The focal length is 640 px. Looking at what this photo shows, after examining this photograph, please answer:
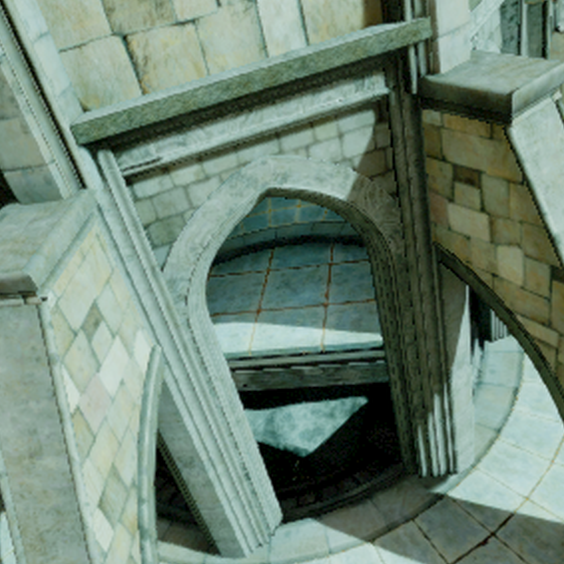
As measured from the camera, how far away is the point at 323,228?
17.3 m

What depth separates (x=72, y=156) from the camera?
19.1ft

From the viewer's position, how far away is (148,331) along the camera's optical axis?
7.22 meters

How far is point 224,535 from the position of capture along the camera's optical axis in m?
9.50

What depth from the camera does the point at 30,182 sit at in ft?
19.1

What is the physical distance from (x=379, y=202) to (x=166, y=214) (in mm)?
2422

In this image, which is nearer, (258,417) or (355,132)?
(355,132)

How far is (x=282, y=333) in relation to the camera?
557 inches

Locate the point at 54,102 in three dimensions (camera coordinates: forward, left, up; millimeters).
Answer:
(5544, 1944, 1528)

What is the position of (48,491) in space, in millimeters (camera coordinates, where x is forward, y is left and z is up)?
(5519, 2024, -1826)

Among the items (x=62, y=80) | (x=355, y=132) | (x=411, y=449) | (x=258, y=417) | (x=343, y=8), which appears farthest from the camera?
(x=258, y=417)

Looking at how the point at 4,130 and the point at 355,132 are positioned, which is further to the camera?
the point at 355,132

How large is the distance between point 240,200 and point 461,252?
2624mm

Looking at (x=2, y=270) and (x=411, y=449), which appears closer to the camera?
(x=2, y=270)

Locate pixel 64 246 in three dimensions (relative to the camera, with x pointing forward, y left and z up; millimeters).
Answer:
(5473, 1848, 298)

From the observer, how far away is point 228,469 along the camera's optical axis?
882 cm

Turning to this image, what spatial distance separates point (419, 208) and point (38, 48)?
4298mm

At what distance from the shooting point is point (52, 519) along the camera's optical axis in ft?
18.2

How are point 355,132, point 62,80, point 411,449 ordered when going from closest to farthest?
point 62,80, point 355,132, point 411,449

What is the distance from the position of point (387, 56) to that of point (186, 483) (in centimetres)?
608

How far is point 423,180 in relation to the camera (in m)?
7.20

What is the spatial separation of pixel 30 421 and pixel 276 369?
839 centimetres

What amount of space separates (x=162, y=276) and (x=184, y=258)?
31 centimetres
